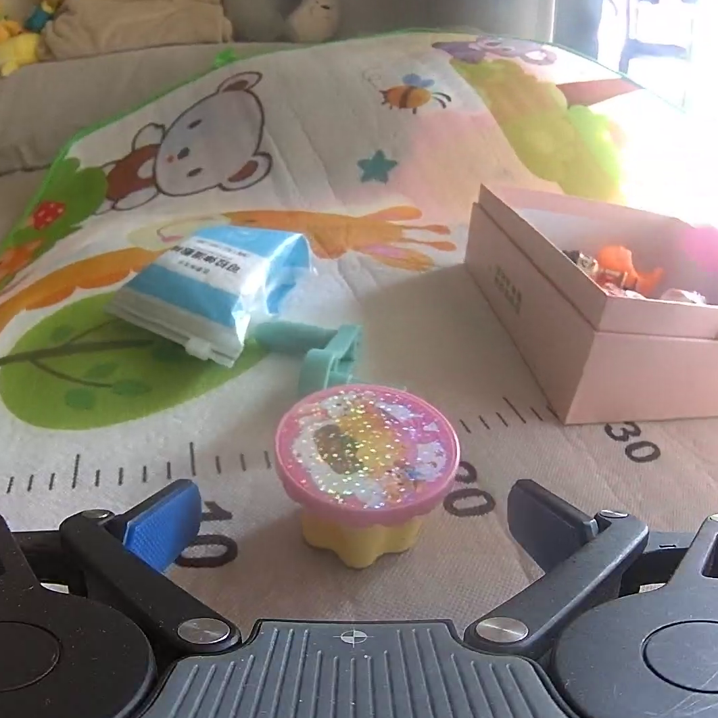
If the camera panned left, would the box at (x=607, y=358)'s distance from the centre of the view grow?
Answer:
yes
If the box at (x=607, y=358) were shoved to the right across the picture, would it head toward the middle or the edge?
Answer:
the edge
